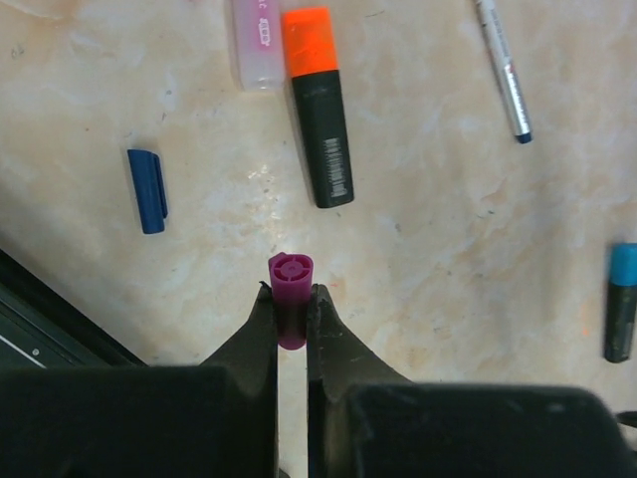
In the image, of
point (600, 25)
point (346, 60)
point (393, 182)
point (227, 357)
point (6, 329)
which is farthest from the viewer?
point (600, 25)

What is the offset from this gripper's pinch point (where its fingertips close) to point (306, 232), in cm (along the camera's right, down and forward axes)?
(0.0, -2.3, 10.6)

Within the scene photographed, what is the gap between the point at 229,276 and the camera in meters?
0.24

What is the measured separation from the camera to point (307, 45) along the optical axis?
0.733 ft

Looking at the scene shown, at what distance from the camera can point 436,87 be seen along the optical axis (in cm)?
27.8

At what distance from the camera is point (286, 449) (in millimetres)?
273

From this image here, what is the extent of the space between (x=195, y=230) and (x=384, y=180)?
12.0 centimetres

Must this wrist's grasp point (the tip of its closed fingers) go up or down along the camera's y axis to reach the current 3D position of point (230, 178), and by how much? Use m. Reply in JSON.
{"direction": "up", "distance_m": 0.052}

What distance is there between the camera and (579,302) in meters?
0.37

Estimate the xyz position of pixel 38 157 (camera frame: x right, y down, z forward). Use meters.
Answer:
(-0.130, -0.038, 0.192)

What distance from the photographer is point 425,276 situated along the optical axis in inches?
11.73

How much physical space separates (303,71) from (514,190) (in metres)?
0.18

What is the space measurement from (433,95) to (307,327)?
212mm

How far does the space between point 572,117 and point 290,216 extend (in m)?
0.24

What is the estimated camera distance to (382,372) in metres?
0.08

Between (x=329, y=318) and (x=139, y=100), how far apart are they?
0.16 metres

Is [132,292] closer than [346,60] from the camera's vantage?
Yes

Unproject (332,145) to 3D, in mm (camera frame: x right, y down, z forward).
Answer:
(8, -51, 238)

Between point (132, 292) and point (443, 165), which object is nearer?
point (132, 292)

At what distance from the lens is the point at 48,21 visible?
186mm

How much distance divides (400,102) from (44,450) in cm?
26.8

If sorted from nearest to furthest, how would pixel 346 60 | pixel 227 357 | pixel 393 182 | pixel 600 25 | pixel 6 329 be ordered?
pixel 227 357 → pixel 6 329 → pixel 346 60 → pixel 393 182 → pixel 600 25

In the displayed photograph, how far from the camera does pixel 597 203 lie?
1.181 feet

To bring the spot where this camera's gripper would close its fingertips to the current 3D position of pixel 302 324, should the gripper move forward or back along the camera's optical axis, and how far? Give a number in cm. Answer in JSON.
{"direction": "back", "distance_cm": 2.0}

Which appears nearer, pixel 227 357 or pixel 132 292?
pixel 227 357

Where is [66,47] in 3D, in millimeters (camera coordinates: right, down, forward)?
(-116, -88, 190)

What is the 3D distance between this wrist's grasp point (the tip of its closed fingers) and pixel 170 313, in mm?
110
